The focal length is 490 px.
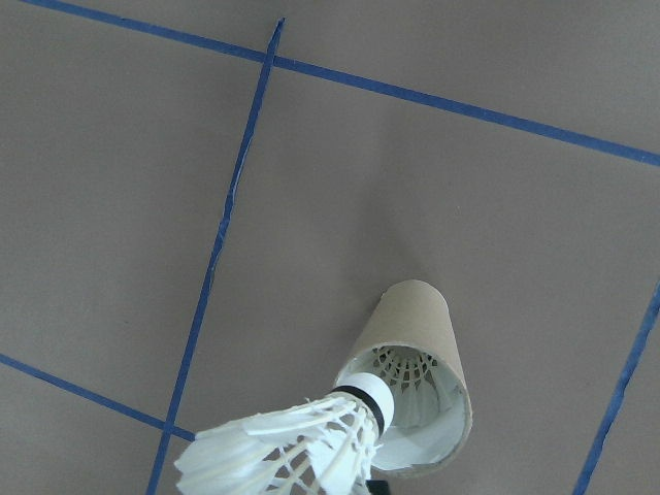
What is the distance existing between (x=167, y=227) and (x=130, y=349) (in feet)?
0.463

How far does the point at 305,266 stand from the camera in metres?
0.479

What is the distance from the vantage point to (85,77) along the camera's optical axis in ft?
1.735

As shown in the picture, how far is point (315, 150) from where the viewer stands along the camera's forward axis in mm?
469

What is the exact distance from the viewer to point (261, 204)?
48.5cm

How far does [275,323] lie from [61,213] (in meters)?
0.276

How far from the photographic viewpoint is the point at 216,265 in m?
0.499

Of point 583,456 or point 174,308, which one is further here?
point 174,308

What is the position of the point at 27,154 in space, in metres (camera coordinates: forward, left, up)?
(0.552, 0.344, 0.117)

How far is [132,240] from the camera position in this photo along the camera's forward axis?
0.520 m

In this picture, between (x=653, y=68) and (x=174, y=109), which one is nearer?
(x=653, y=68)

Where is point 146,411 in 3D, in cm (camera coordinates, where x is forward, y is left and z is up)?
(53.0, 19.9, -17.0)

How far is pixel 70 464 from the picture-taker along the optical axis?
0.553m

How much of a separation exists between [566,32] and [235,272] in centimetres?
37.2

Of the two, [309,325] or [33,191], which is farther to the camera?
[33,191]

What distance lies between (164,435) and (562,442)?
40.1 cm

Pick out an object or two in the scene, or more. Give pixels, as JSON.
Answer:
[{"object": "bucket", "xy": [416, 318]}, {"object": "white shuttlecock", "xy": [299, 450]}]

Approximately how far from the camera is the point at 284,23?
1.534 feet
